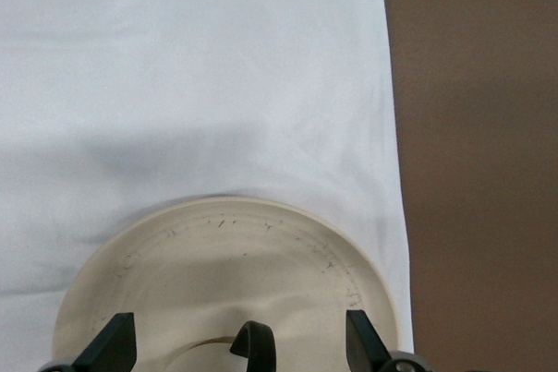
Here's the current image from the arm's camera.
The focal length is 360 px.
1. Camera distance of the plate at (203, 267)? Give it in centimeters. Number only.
24.6
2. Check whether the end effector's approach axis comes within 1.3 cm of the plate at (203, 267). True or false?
False
